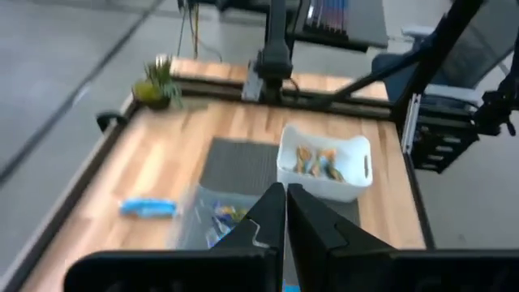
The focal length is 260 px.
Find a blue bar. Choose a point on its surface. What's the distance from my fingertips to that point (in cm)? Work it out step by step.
Where the fingertips would meet: pixel (286, 194), depth ~ 11.0 cm
Blue bar: pixel (149, 208), depth ~ 52.7 cm
Forward = object depth - fingertip depth = 52.7 - 11.0 = 41.7 cm
Right of the fingertips ~ -23.6 cm
Down from the fingertips ~ 10.1 cm
Straight-line distance = sqrt(forward**2 + right**2 + down**2) = sqrt(41.7**2 + (-23.6)**2 + 10.1**2) = 49.0 cm
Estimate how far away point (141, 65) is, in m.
2.229
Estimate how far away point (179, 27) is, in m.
2.639
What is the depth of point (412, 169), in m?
0.642
